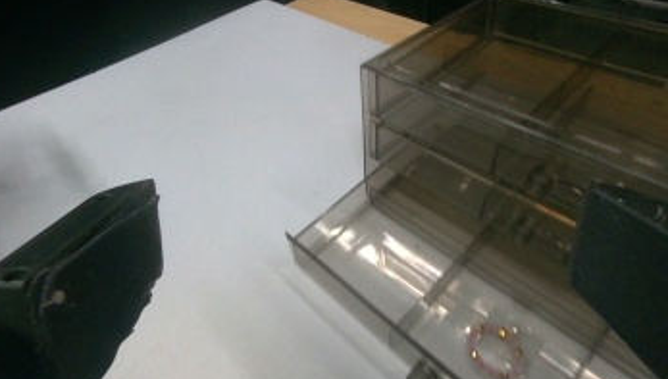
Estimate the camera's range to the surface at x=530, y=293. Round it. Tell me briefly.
The surface at x=530, y=293 has a depth from the camera of 9 inches.
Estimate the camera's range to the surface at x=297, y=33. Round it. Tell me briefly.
The surface at x=297, y=33 has a depth from the camera of 19 inches.
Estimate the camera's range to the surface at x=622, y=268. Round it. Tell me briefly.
The surface at x=622, y=268 has a depth from the camera of 3 inches.
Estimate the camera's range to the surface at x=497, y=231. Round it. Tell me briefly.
The surface at x=497, y=231 has a depth from the camera of 10 inches.
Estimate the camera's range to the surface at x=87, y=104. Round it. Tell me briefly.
The surface at x=87, y=104 has a depth from the camera of 16 inches.
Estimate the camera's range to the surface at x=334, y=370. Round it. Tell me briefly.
The surface at x=334, y=370 has a depth from the camera of 9 inches.
